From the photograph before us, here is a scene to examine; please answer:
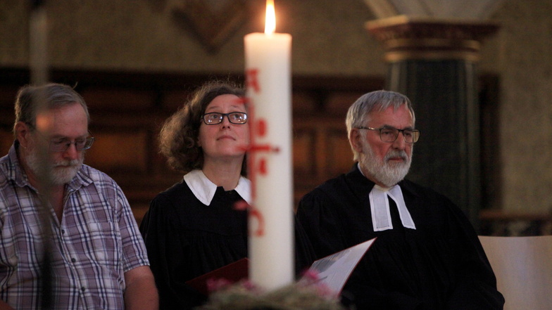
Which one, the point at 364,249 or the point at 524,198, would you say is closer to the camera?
the point at 364,249

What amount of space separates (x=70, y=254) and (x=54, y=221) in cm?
13

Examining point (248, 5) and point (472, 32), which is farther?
point (248, 5)

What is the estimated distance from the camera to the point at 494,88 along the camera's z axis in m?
18.6

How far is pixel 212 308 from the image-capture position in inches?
97.9

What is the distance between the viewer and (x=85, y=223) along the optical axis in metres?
5.22

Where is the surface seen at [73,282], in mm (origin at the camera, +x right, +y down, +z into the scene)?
(-688, 435, 4957)

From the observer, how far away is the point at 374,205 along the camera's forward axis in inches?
244

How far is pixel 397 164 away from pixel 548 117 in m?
12.7

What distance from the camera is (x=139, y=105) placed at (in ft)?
57.6

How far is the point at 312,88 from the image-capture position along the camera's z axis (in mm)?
18187

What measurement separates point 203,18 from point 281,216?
14.4 meters

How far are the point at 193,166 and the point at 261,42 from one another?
3.56 metres

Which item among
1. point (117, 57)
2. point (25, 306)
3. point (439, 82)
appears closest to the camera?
point (25, 306)

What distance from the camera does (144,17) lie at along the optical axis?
16.6 metres

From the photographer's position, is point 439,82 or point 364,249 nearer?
point 364,249

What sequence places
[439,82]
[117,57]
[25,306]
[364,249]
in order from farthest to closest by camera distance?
[117,57]
[439,82]
[25,306]
[364,249]

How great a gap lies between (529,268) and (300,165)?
1183 cm

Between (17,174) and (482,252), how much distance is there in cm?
209

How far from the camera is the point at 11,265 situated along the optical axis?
4812mm

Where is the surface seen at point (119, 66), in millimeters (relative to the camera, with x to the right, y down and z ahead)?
(-1795, -1017, 16719)

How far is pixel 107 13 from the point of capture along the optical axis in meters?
16.5

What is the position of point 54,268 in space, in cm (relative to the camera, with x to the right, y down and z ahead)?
(-76, 39, 503)
